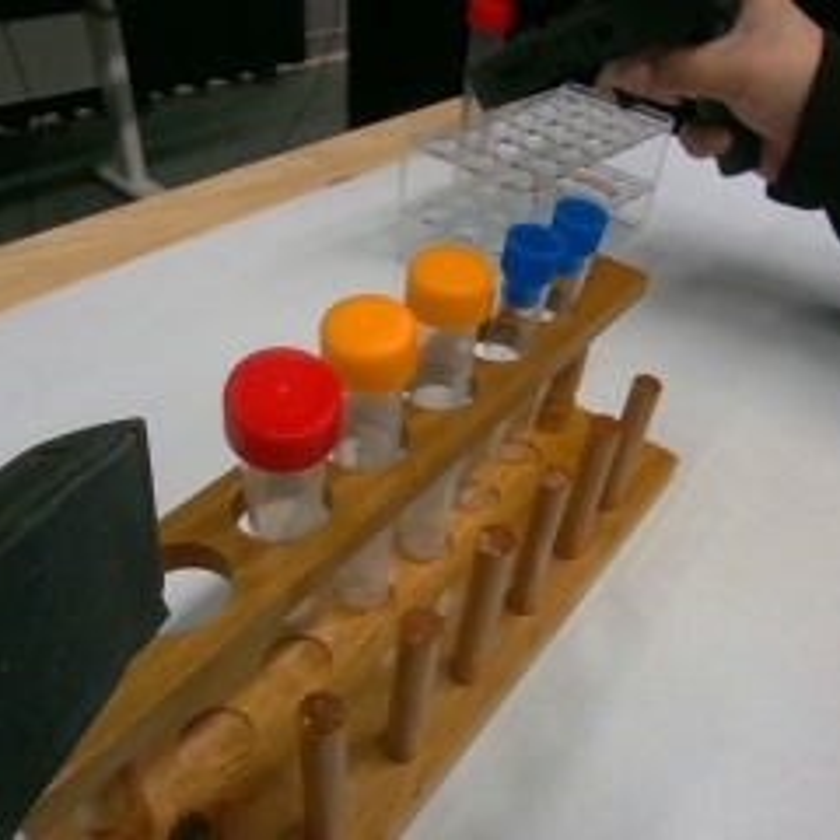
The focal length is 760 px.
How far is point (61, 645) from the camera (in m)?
0.07
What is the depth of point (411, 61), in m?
1.52
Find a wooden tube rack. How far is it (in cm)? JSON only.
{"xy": [183, 764], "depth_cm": 19.6}
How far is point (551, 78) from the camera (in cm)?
36.5
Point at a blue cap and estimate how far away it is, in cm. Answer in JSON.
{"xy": [533, 253], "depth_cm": 20.2}
